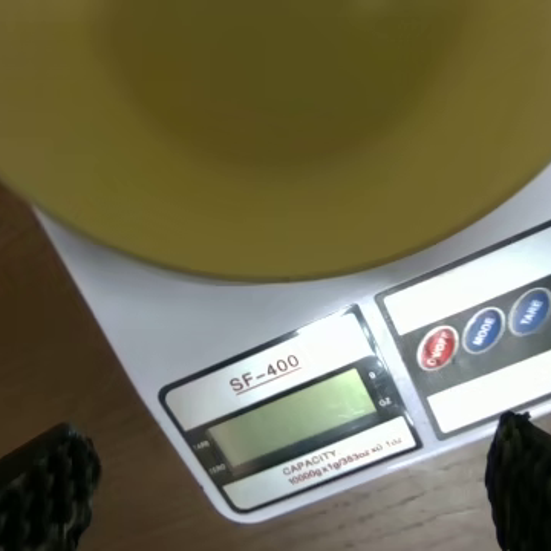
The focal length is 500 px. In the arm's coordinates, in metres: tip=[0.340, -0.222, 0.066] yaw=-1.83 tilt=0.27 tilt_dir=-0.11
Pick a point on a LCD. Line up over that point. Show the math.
LCD: at (297, 426)
Going straight down, the gripper lands at: (298, 355)
Error right in the image ≈ -0.001 m
Error up in the image ≈ -0.025 m
Image right, in the arm's axes = (cos(yaw), sin(yaw)) = (cos(-1.83), sin(-1.83)) = (-0.256, -0.967)
Image up, in the arm's axes = (-sin(yaw), cos(yaw)) = (0.967, -0.256)
Move = error right * image right + error up * image up = -0.001 * (-0.256, -0.967) + (-0.025) * (0.967, -0.256) = (-0.024, 0.007) m
Target = tip + move = (0.340, -0.222) + (-0.024, 0.007) = (0.316, -0.215) m
Distance to move = sqrt((-0.024)^2 + 0.007^2) = 0.025 m
Lined up to begin with (within 0.02 m)? 0.025 >= 0.02, so no
